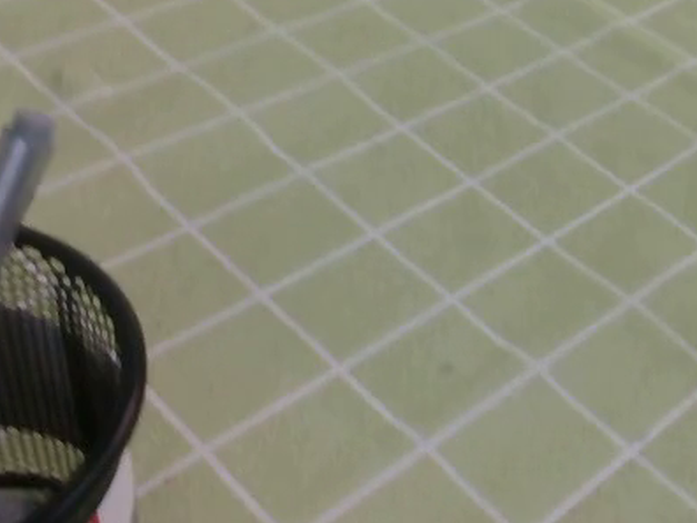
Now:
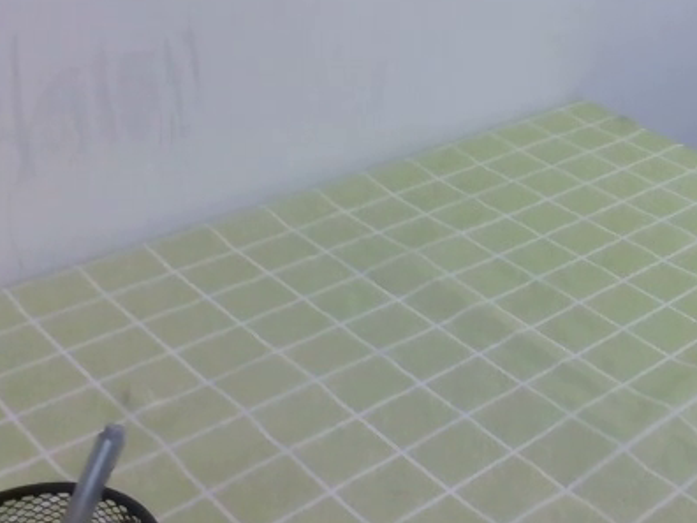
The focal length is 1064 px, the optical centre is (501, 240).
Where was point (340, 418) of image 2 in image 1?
[378, 129]
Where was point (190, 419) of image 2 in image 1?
[157, 119]
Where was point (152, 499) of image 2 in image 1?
[105, 231]
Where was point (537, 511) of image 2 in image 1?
[674, 274]
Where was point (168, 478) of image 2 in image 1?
[128, 202]
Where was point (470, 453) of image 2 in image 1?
[569, 188]
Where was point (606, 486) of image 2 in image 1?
out of view
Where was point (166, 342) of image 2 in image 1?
[113, 6]
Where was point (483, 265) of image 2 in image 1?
out of view
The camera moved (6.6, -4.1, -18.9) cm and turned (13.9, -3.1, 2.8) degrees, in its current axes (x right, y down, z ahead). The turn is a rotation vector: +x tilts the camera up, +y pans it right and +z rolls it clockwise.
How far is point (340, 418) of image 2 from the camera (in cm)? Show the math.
Match in image 1: (378, 129)
Lens distortion: small
Corrected for the turn = (378, 129) rotated by (-13.9, 3.1, -2.8) degrees = (437, 393)
Shift in x = 437 - 340 = 97 px
Pixels from centre = 437 - 501 = -64 px
Depth = (focal length * move right - pixels from centre * move ahead) / shift = (1064 * 6.6 - (-64) * (-18.9)) / 97 = (7022.4 - 1209.6) / 97 = 5812.8 / 97 = 59.9 cm
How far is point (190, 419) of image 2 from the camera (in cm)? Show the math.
Match in image 1: (157, 119)
Lens distortion: small
Corrected for the turn = (157, 119) rotated by (-13.9, 3.1, -2.8) degrees = (219, 394)
Shift in x = 219 - 190 = 29 px
Pixels from centre = 219 - 501 = -282 px
Depth = (focal length * move right - pixels from centre * move ahead) / shift = (1064 * 6.6 - (-282) * (-18.9)) / 29 = (7022.4 - 5329.8) / 29 = 1692.6 / 29 = 58.4 cm
